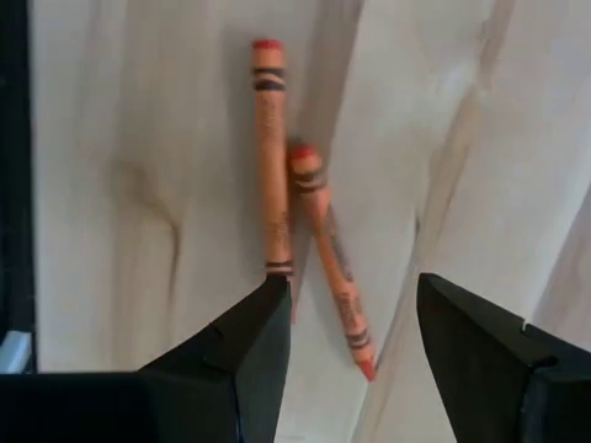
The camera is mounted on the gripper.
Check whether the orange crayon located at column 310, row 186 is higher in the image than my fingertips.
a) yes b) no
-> a
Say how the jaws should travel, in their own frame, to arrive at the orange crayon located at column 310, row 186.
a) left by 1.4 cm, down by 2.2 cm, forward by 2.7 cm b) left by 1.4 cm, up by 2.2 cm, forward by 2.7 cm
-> b
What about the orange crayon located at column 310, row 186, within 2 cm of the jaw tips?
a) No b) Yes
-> a
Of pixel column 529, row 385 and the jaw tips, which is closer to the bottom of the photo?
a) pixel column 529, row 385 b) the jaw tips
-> a
